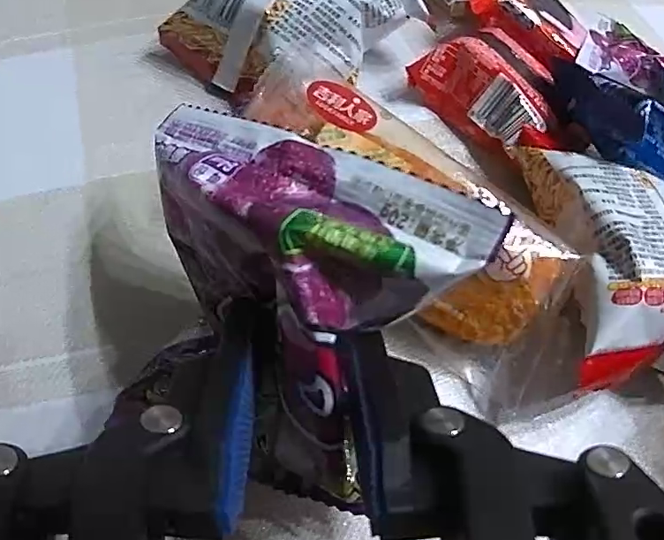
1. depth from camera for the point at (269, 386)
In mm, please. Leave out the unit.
108
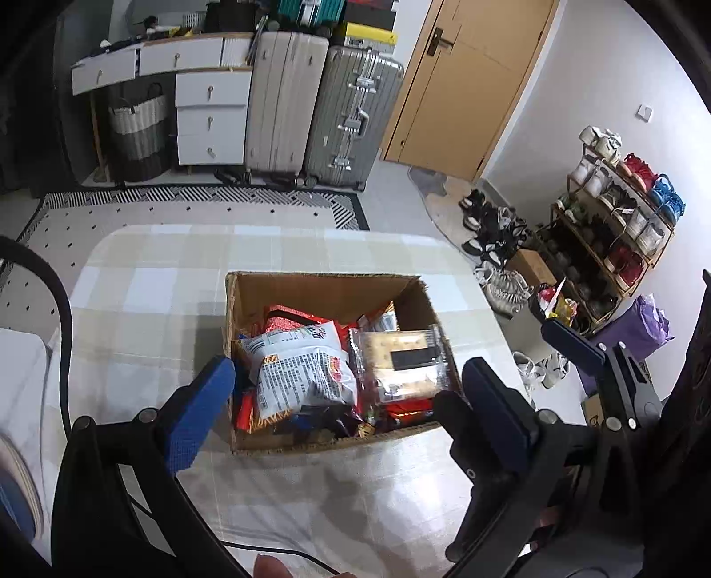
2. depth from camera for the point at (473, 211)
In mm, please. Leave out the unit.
1888
